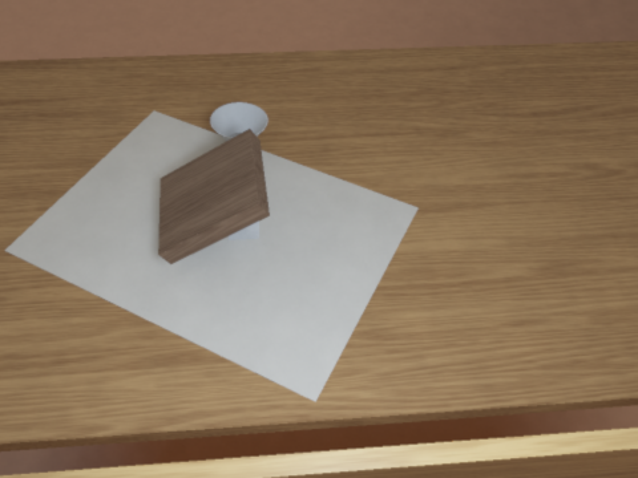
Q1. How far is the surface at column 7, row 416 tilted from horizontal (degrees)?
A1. 0

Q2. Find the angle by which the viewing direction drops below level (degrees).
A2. 49

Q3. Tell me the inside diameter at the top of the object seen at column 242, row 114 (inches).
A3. 4.1

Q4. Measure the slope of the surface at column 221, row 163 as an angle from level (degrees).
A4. 33

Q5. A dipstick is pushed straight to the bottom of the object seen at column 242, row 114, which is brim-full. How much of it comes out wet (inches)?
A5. 1.9

